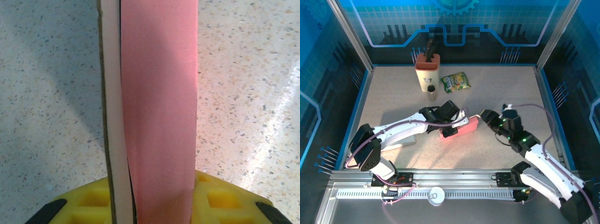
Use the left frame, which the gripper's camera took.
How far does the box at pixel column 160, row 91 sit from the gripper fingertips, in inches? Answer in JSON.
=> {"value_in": 1.8}
